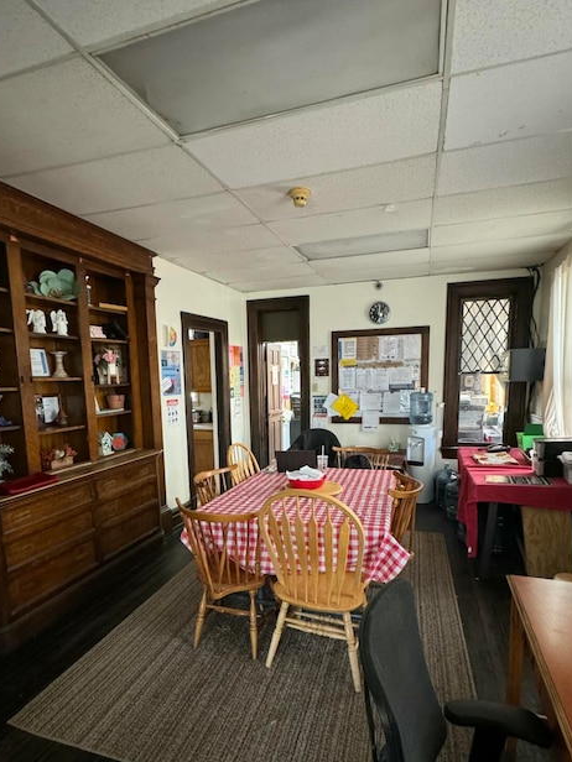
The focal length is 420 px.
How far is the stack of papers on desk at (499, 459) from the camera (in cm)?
336.3
